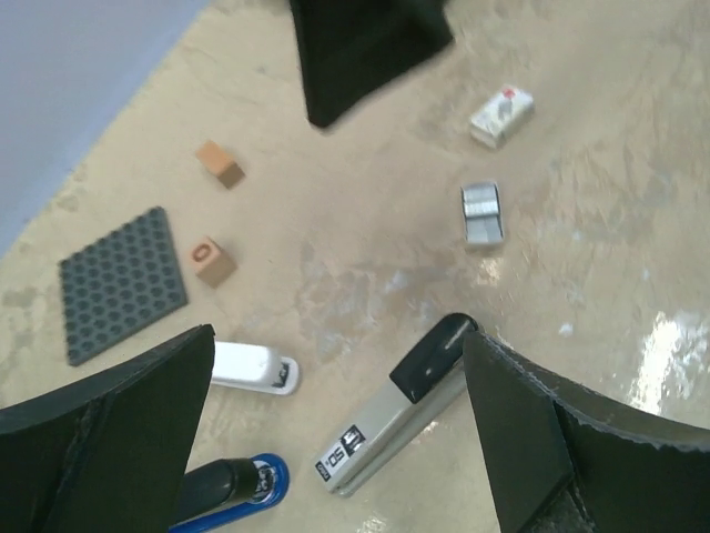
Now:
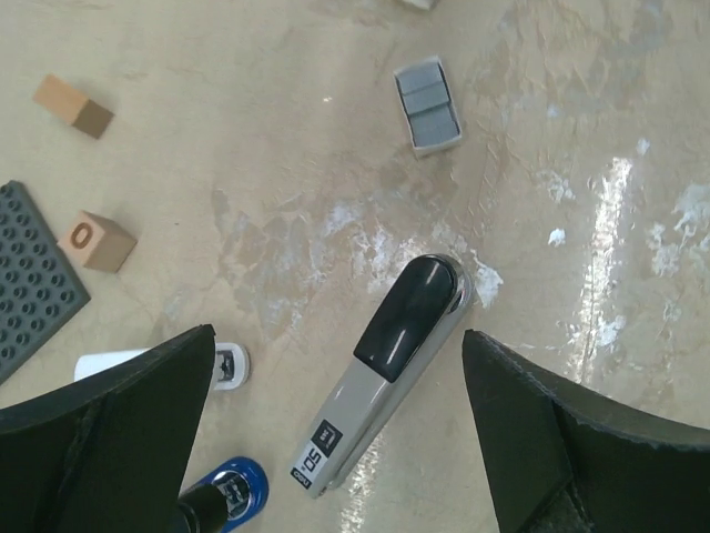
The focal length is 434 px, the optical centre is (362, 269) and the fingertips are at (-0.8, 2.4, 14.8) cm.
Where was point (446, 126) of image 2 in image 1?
[493, 230]
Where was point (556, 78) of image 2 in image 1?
[583, 213]
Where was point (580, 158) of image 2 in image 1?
[594, 274]
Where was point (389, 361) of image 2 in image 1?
[415, 387]
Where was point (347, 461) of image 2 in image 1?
[362, 469]
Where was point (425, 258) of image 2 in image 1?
[459, 314]
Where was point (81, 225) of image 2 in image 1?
[203, 246]
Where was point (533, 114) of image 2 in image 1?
[561, 235]
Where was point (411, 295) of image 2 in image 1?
[443, 340]
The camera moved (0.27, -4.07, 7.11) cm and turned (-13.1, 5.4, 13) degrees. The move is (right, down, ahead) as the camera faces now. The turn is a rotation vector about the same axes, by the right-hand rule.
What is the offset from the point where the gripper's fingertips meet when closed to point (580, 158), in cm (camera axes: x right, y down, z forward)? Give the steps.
Match in image 1: (594, 274)
Lens distortion: small
Corrected for the turn = (594, 274) rotated by (13.1, -5.4, -13) degrees = (535, 128)
Disparity in x = 535 - 580 = -45 px
Pixels from centre = 535 - 362 = 173 px
Depth = (focal length * move right - pixels from centre * move ahead) / disparity = (434 * 0.27 - 173 * 7.11) / (-45) = (117.18 - 1230.03) / (-45) = -1112.85 / (-45) = 24.7 cm
Right of the camera ~ 12.6 cm
Down from the camera ~ -6.4 cm
From the fingertips = (right, down, depth) - fingertips = (12.6, -6.4, 24.7) - (-0.8, 2.4, 14.8) = (13.4, -8.8, 9.9) cm
Between the fingers? no
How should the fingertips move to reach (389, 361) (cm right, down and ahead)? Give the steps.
Match in image 1: (415, 387)
Lens distortion: small
Corrected for the turn = (415, 387) rotated by (13.1, -5.4, -13) degrees = (386, 276)
Disparity in y = 276 - 361 = -85 px
Pixels from centre = 276 - 269 = 7 px
Depth = (focal length * move down - pixels from centre * move ahead) / disparity = (434 * (-4.07) - 7 * 7.11) / (-85) = (-1766.38 - 49.77) / (-85) = -1816.15 / (-85) = 21.4 cm
Right of the camera = (x - centre x) * depth / focal length = (389 - 362) * 21.4 / 434 = 1.3 cm
Down from the camera = (y - centre y) * depth / focal length = (361 - 269) * 21.4 / 434 = 4.5 cm
From the fingertips = (right, down, depth) - fingertips = (1.3, 4.5, 21.4) - (-0.8, 2.4, 14.8) = (2.1, 2.1, 6.6) cm
Between the fingers? no
